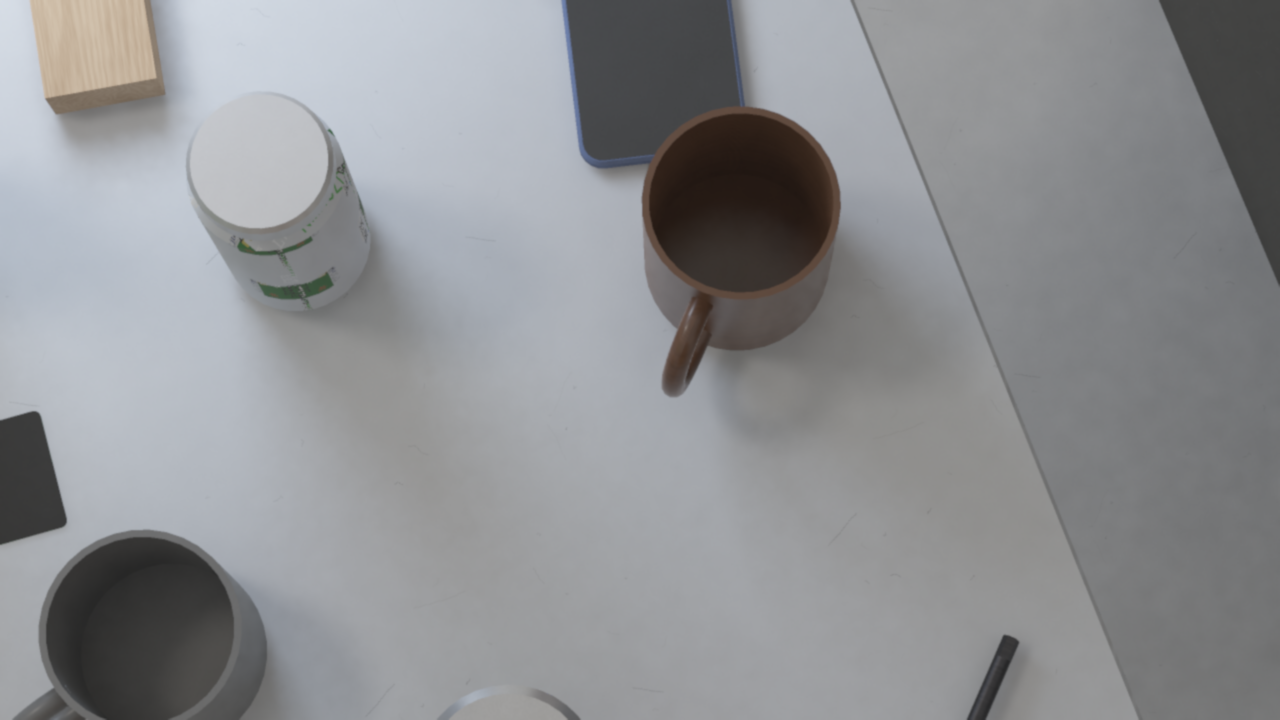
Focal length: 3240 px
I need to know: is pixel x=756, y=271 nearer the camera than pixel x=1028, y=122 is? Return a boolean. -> True
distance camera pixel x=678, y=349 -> Around 134 centimeters
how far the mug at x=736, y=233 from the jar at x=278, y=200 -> Around 23 centimeters
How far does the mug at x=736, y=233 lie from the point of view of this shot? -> Around 144 centimeters
